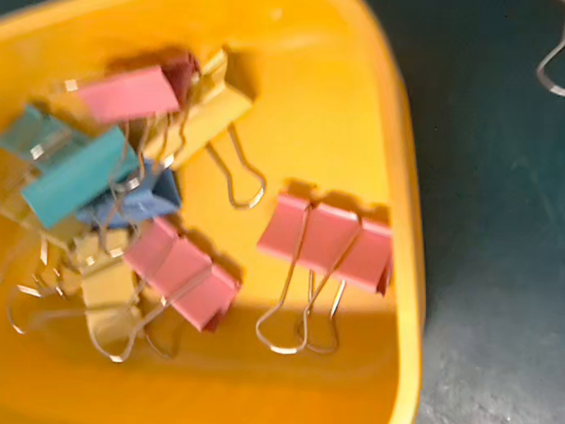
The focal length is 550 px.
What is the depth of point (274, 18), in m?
0.218
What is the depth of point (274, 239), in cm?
23.3
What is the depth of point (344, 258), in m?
0.222
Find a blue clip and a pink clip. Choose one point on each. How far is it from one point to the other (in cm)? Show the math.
Blue clip: pixel (151, 201), depth ≈ 26.1 cm
Pink clip: pixel (365, 266), depth ≈ 21.8 cm
Gap in the image plane ≈ 9.5 cm
Depth gap = 26.1 - 21.8 = 4.3 cm
Straight-line distance = sqrt(gap in the image plane^2 + depth gap^2) = sqrt(9.5^2 + 4.3^2) = 10.4 cm
